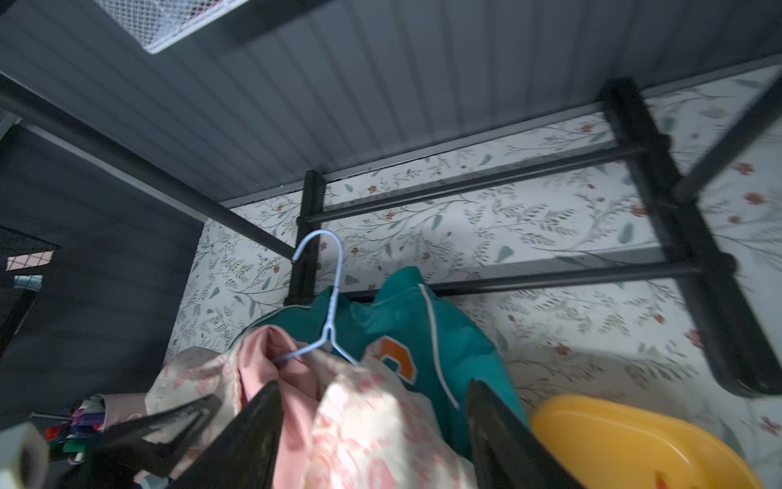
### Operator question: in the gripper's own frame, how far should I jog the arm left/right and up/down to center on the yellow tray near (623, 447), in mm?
255 millimetres to the right, 222 millimetres down

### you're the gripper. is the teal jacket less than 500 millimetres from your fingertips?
yes

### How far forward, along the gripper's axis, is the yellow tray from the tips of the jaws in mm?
approx. 106 millimetres

